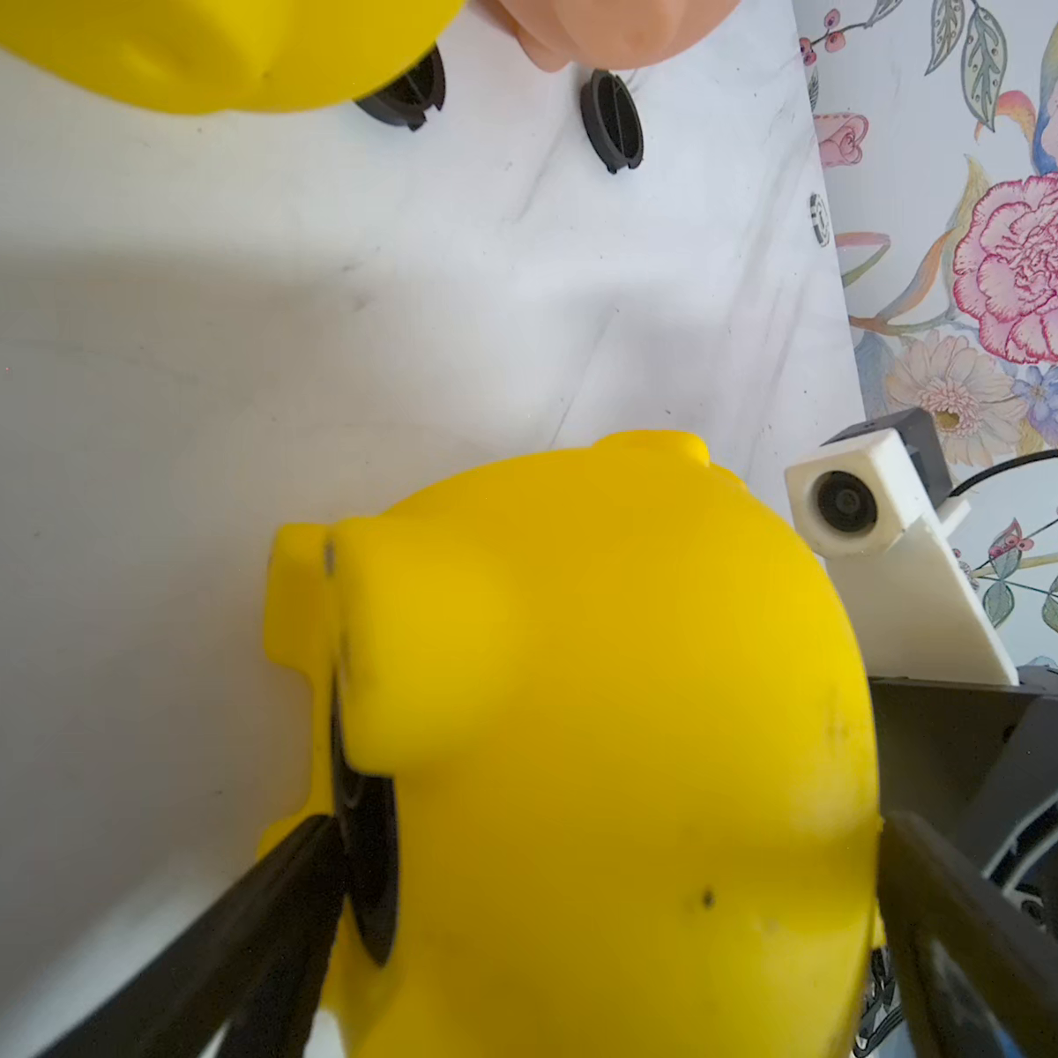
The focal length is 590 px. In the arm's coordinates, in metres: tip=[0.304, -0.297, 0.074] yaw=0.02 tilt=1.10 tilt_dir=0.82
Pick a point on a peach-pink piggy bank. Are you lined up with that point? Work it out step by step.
Peach-pink piggy bank: pixel (611, 34)
Where the gripper would land if it went straight down: (613, 851)
Gap right in the picture ≈ 0.021 m
Gap up in the picture ≈ 0.184 m
Picture right, in the arm's axes = (cos(yaw), sin(yaw)) = (cos(0.02), sin(0.02)) = (1.000, 0.020)
Picture up, in the arm's axes = (-sin(yaw), cos(yaw)) = (-0.020, 1.000)
Move = gap right · picture right + gap up · picture up = 0.021 · (1.000, 0.020) + 0.184 · (-0.020, 1.000) = (0.017, 0.184) m
Target = tip + move = (0.304, -0.297) + (0.017, 0.184) = (0.321, -0.113) m
Length of the move = √(0.017² + 0.184²) = 0.185 m
Lined up (within 0.02 m)? 0.185 ≥ 0.02, so no
